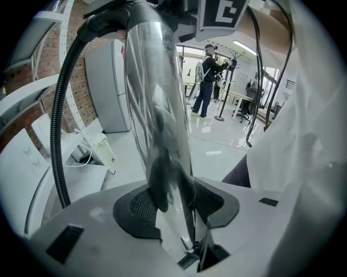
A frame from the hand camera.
Input: I need to know which is nearer the camera, the surface at (120, 114) or the surface at (241, 118).
Output: The surface at (120, 114)
Input: Which is more close to camera, the surface at (196, 105) or the surface at (229, 153)?
Output: The surface at (229, 153)
Input: How far into the scene is the surface at (202, 151), counting from the camera, in inches? Roughly is fine.
Output: 44 in
